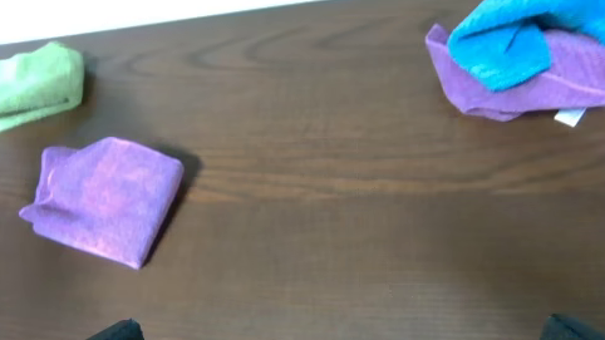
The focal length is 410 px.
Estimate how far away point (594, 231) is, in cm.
34.1
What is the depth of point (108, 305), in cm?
39.7
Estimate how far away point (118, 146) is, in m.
0.43
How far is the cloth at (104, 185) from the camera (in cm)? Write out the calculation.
Actual span ≈ 12.0 cm
Opposite edges: (80, 249), (122, 140)
Span in pixels = √((122 - 80)² + (249 - 140)²) = 117 px
Depth = focal length × actual span / span in pixels = 410 × 12.0 / 117 = 42.1 cm
